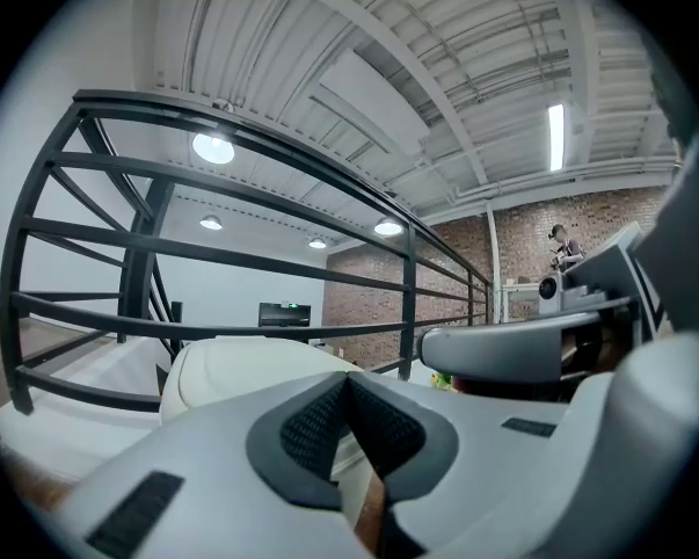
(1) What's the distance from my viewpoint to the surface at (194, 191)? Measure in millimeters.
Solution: Maybe 3957 mm.
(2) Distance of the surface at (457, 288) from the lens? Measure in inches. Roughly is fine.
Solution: Its depth is about 160 in.
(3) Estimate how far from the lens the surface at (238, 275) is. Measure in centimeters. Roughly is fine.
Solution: Roughly 516 cm.
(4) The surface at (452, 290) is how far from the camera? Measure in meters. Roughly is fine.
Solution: Estimated at 4.14 m.
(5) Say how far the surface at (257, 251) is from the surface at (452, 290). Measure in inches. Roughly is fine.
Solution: approx 247 in
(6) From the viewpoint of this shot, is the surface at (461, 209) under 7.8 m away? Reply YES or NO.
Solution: YES
